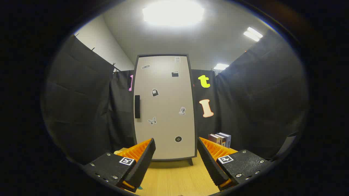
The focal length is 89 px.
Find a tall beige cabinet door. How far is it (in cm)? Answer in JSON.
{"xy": [164, 106], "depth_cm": 49.7}
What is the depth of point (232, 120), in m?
1.14
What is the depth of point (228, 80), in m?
1.28
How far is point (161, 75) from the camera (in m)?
0.53
